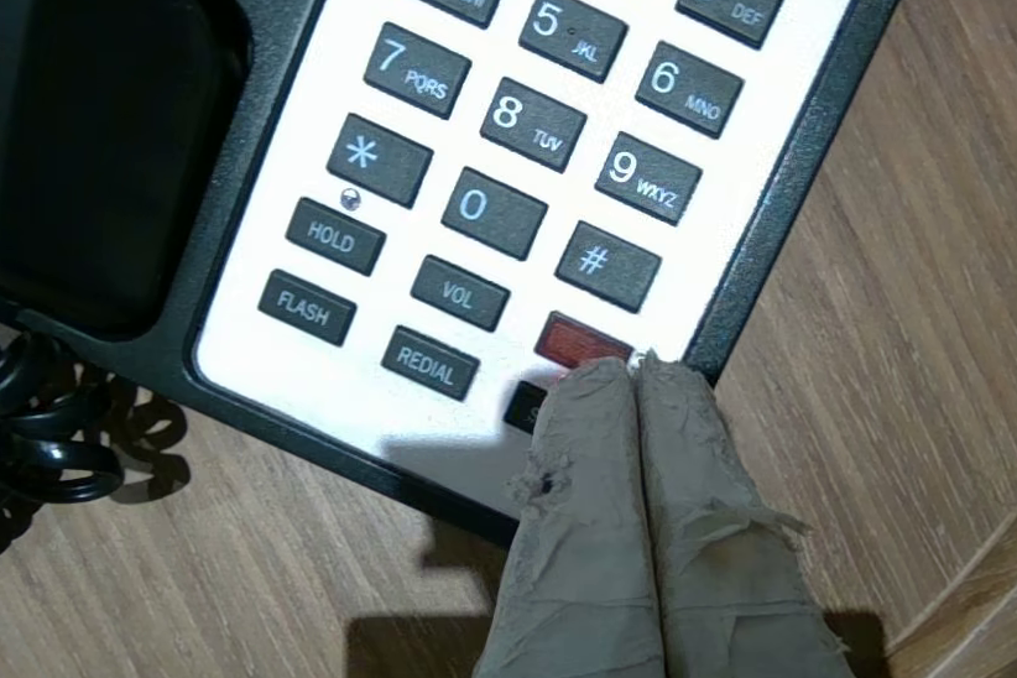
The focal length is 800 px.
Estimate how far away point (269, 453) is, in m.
0.165
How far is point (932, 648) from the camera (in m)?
0.169
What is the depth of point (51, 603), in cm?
16.2
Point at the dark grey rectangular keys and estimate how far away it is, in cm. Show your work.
Position in the image: (511, 121)
Opposite edges: (491, 106), (574, 144)
Size in pixels = √((574 - 491)² + (144 - 106)²) = 91 px
True size ≈ 1.4 cm
Depth = focal length · true size / size in pixels = 800 · 1.4 / 91 = 12.3 cm
